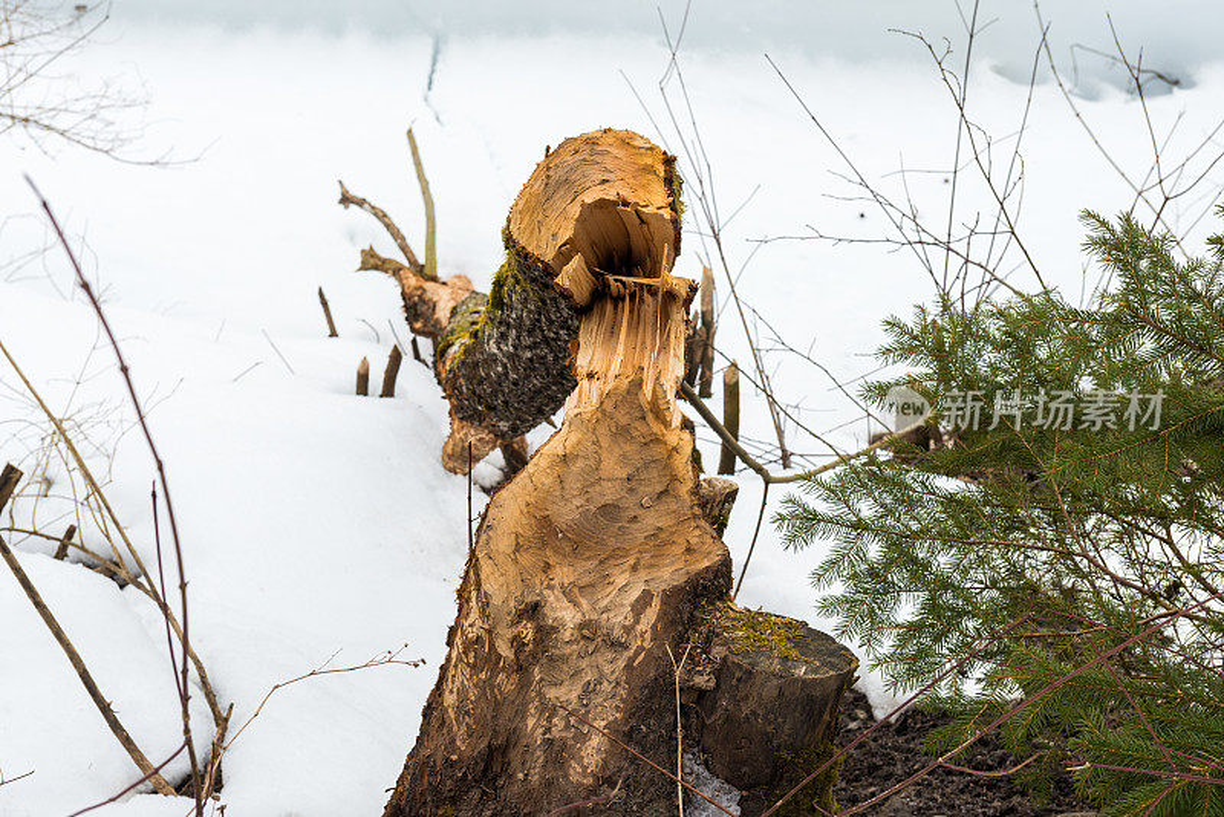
The estimated width of the fallen log at (540, 285) is 1.0 feet.
Tip to tip, the thin twig at (429, 213) measures about 1.0 feet.
From the camera's viewpoint, the closer of the fallen log at (540, 285) and the thin twig at (429, 213) is the fallen log.
